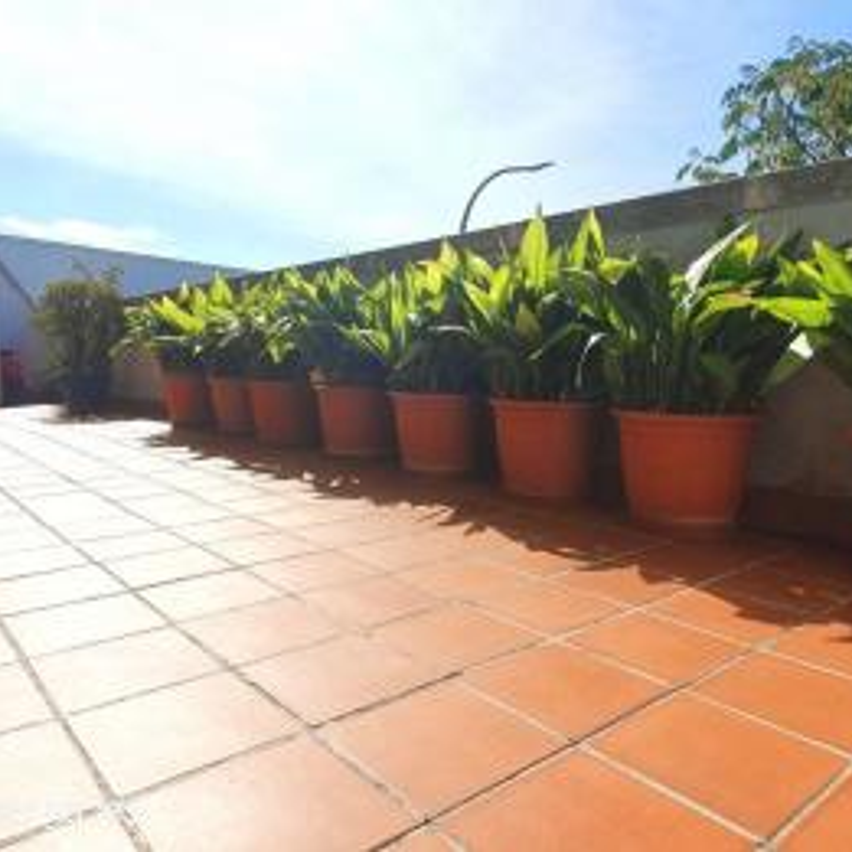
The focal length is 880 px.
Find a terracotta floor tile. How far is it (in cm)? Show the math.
Pixel: (585, 814)
Edge pixels: (455, 814), (749, 847)
Size in the image = √((749 − 455)² + (847 − 814)²) = 296 px
Actual size ≈ 27.4 cm
Distance from the camera = focal length × actual size ÷ size in the image = 880 × 27.4 ÷ 296 = 81.5 cm
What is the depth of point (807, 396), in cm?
172.0
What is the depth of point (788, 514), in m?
1.734
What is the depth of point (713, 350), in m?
1.649
